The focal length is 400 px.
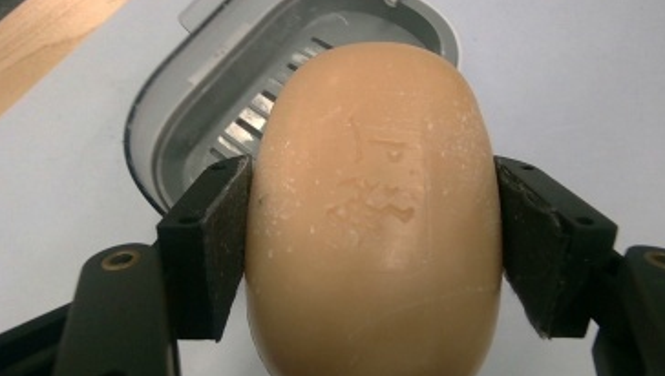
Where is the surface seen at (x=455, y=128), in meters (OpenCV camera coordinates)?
(0.028, -0.013, 0.088)

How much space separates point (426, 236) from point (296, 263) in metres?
0.026

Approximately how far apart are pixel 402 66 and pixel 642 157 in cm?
17.1

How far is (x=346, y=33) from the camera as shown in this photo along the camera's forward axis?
0.567 feet

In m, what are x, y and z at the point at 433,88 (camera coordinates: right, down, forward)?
(0.024, -0.023, 0.092)

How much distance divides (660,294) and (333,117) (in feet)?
0.220

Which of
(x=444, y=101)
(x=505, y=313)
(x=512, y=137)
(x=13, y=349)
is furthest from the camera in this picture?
(x=512, y=137)

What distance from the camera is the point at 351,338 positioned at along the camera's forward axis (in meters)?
0.075

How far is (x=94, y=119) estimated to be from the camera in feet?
0.649

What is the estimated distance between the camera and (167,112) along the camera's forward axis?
0.148 metres

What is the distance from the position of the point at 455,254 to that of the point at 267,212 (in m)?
0.040

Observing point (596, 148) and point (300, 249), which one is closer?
point (300, 249)

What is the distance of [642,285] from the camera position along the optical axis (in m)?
0.062

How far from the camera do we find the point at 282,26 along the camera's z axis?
0.537 ft

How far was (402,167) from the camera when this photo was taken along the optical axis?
0.266 feet

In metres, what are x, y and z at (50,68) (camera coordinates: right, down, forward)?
(-0.155, -0.066, 0.221)

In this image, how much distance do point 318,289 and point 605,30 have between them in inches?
8.98

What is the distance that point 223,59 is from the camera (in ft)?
0.505

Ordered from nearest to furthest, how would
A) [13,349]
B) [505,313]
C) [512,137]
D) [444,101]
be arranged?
[13,349], [444,101], [505,313], [512,137]

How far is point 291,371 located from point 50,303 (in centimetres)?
15.2

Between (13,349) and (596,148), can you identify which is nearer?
(13,349)

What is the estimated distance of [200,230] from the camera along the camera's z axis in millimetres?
71

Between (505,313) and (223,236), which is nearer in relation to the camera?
(223,236)
